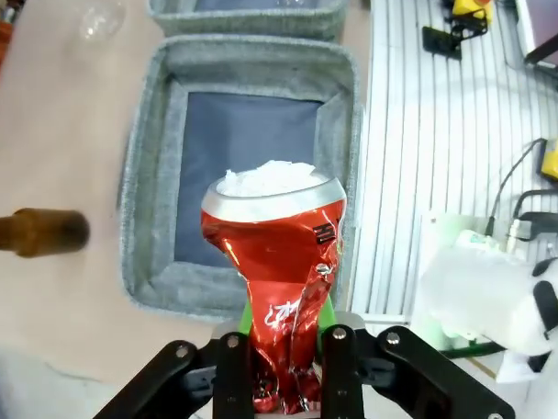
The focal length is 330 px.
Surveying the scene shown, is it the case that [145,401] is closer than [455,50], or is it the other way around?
[145,401]

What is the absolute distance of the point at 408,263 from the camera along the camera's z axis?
39.7cm

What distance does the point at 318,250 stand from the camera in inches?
4.21

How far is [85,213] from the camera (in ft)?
1.236

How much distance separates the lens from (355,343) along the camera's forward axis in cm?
10.0

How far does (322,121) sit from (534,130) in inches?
14.32

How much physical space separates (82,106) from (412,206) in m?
0.458

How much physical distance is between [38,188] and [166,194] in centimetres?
19.8

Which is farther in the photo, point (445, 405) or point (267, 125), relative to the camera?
point (267, 125)

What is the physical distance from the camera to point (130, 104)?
0.387 metres

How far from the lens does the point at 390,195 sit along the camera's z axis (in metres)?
0.400

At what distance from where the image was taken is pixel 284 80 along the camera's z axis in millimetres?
357

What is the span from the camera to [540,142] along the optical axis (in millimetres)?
413

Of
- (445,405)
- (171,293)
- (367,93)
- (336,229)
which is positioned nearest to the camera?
(445,405)

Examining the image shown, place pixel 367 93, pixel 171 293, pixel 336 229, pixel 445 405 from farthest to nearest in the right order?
pixel 367 93
pixel 171 293
pixel 336 229
pixel 445 405

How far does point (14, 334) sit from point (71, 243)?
0.203 meters

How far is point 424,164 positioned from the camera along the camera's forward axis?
40.4cm

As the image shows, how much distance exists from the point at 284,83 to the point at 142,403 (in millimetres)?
351

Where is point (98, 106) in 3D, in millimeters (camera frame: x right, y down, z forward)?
(-239, -138, 384)

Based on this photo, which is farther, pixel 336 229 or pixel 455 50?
pixel 455 50

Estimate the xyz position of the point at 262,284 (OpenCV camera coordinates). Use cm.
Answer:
(-0.6, 2.6, 11.3)

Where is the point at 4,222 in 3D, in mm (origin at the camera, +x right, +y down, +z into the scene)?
(-264, 12, 242)

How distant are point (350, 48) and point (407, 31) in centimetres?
10.2
